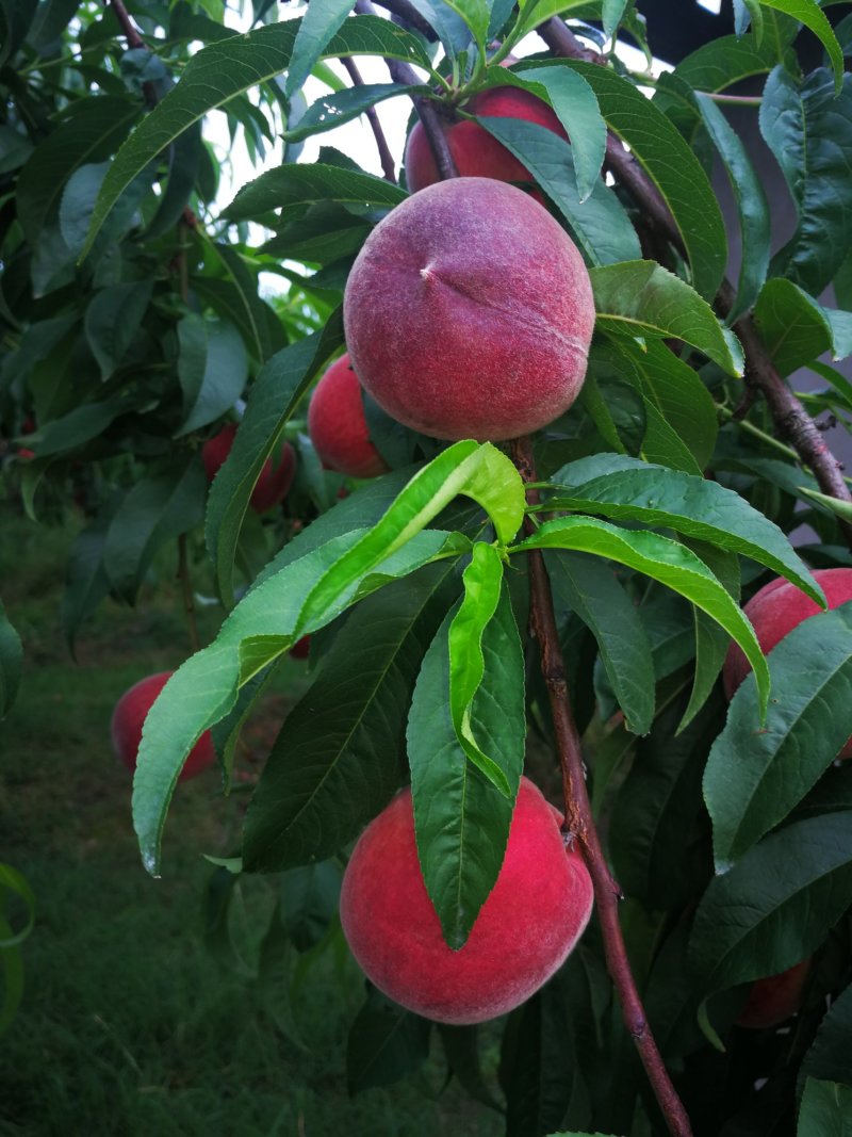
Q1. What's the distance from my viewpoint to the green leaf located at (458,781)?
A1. 41.3 cm.

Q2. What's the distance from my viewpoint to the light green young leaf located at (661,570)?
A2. 38.5 cm.

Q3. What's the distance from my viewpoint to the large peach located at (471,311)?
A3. 42.7 cm.

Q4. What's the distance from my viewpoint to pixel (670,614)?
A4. 60.3 cm.

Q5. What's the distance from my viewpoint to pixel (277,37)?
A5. 47.4 cm.

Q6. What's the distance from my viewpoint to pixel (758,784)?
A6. 46.7 cm.

